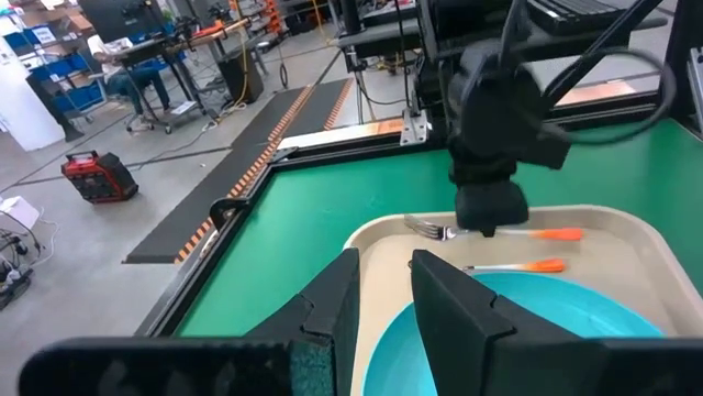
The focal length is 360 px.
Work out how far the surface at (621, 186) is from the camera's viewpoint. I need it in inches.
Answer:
About 21.2 inches
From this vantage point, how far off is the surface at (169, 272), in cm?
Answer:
About 241.0 centimetres
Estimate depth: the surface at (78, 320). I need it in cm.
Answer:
About 226.0 centimetres
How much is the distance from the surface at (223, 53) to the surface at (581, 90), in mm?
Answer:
About 5296 millimetres
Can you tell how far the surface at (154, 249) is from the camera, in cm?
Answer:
About 269.1 centimetres
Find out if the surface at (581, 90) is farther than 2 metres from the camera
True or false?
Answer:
False
